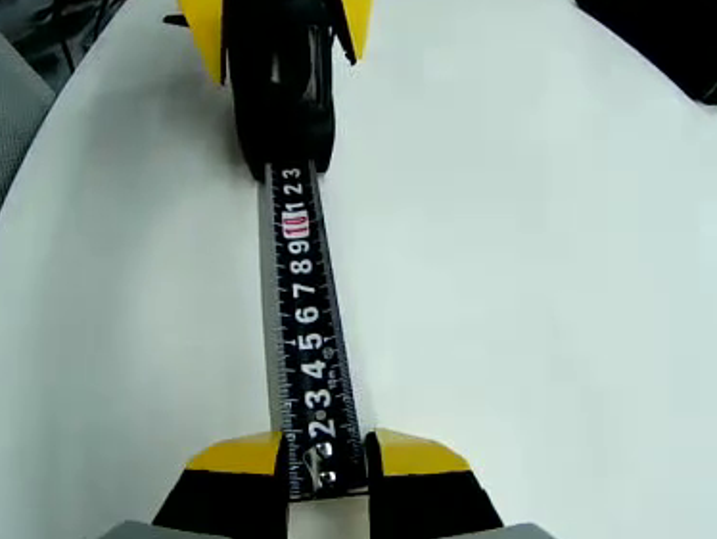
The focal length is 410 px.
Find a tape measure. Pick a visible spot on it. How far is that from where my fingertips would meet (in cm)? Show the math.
Where the fingertips would meet: at (327, 429), depth ≈ 12.5 cm
Tape measure: at (321, 424), depth ≈ 12.0 cm
Ahead = object depth − fingertip depth = 12.0 − 12.5 = -0.5 cm
Right of the fingertips ≈ -0.2 cm
Down from the fingertips ≈ -0.5 cm
Distance = √(ahead² + right² + down²) = √((-0.5)² + (-0.2)² + (-0.5)²) = 0.7 cm
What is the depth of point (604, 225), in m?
0.174
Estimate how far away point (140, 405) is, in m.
0.130
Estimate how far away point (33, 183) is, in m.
0.200
